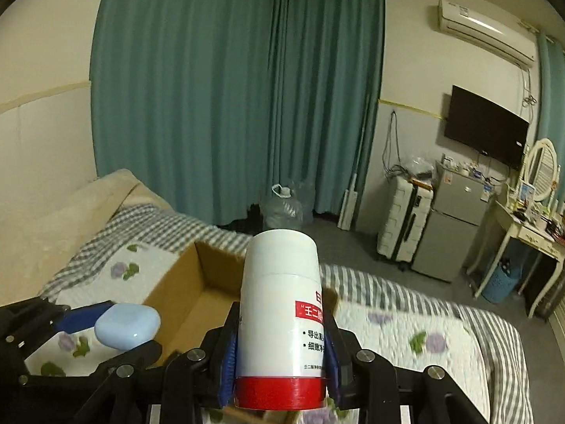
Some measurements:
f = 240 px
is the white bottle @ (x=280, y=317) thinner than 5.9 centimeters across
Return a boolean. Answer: True
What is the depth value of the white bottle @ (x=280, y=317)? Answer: About 3.4 inches from the camera.
